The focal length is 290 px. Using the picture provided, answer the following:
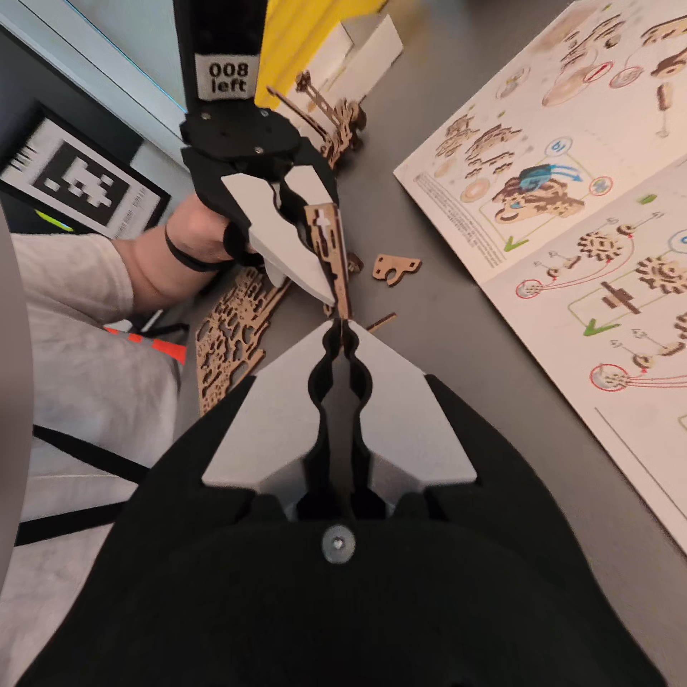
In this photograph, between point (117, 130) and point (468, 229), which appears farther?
point (117, 130)

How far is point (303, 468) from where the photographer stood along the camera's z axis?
69 mm

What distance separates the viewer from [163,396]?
0.348m

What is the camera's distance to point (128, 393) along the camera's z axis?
31.8 centimetres

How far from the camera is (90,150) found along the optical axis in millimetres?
757

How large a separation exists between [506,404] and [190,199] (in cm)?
27.1

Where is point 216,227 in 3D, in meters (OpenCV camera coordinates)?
(-0.097, -0.089, 0.220)

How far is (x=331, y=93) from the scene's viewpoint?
329 mm

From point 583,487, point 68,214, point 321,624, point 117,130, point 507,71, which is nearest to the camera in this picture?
point 321,624

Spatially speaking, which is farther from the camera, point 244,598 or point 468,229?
point 468,229

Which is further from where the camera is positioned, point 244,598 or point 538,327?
point 538,327

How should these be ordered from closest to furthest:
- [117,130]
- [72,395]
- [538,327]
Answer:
[538,327] < [72,395] < [117,130]

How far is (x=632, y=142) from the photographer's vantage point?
119 millimetres

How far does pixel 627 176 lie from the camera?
120 millimetres

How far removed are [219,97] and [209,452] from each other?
0.232 meters

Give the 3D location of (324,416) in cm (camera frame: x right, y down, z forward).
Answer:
(-0.5, 2.0, 8.0)

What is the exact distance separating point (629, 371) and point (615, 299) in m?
0.028

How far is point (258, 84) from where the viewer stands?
0.441 meters

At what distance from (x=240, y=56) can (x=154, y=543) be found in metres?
0.241

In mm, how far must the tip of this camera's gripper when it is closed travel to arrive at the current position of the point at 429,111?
218

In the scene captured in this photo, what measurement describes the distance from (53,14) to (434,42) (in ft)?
9.601

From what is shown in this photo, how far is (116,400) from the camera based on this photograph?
30.5cm

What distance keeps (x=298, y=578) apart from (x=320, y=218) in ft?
0.505

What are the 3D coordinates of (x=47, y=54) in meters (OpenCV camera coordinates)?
(-1.840, -1.791, 1.789)

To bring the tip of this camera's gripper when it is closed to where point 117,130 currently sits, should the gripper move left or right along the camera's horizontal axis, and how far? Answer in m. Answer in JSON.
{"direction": "left", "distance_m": 0.874}

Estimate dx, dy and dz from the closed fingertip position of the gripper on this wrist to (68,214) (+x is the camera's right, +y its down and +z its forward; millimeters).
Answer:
(-686, -309, 566)

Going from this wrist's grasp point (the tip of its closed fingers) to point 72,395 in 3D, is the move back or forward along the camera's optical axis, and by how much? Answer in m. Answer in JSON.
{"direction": "forward", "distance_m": 0.125}
